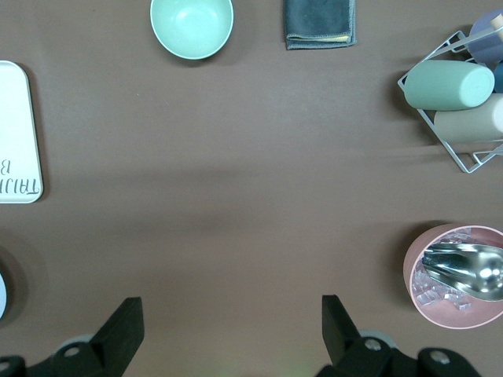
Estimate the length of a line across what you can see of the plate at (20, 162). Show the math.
Physical size ≈ 25.6 cm
Edges: (21, 68), (21, 203)
Apparent size = 203 - 68 = 135 px
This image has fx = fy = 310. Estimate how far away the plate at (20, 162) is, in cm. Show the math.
Distance = focal length × physical size / apparent size = 310 × 25.6 / 135 = 58.8 cm
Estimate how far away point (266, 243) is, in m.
0.619
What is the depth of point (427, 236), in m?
0.560
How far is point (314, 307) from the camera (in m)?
0.645
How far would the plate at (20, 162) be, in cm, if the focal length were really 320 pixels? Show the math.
Distance = focal length × physical size / apparent size = 320 × 25.6 / 135 = 60.7 cm
